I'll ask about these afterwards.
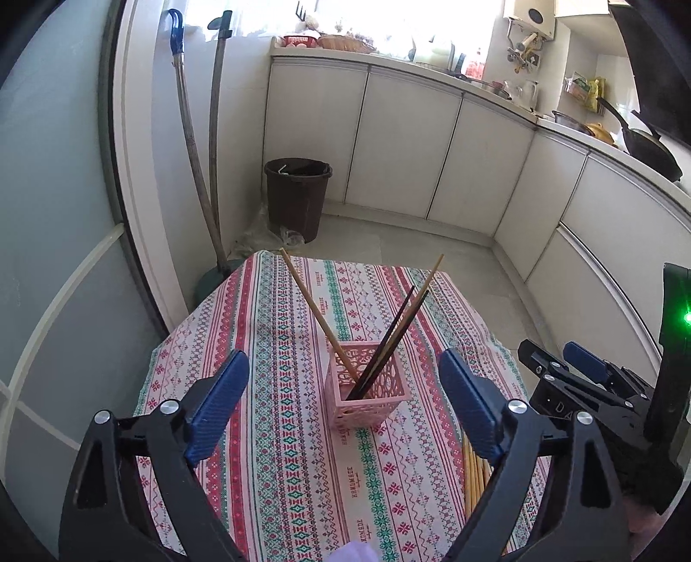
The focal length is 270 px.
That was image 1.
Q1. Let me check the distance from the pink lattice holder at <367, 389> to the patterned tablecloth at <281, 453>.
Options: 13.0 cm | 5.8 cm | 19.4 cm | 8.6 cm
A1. 13.0 cm

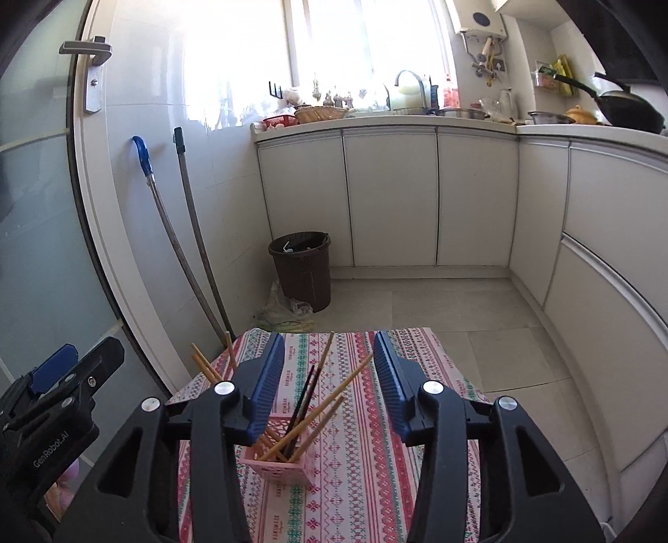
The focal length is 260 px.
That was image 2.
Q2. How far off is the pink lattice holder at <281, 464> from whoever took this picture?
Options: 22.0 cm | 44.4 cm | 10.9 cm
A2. 22.0 cm

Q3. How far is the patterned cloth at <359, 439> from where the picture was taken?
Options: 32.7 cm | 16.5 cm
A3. 32.7 cm

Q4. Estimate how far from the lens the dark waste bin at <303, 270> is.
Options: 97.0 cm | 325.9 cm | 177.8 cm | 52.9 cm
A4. 97.0 cm

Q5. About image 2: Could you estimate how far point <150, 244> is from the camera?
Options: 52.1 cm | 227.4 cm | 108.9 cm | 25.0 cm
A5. 52.1 cm

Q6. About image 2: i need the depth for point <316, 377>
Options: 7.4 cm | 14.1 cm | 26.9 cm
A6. 26.9 cm

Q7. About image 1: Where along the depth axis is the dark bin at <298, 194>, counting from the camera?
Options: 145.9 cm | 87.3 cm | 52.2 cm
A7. 87.3 cm

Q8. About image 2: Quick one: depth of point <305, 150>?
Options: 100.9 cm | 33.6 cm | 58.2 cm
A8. 100.9 cm

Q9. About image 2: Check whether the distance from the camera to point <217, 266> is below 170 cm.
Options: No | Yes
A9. Yes

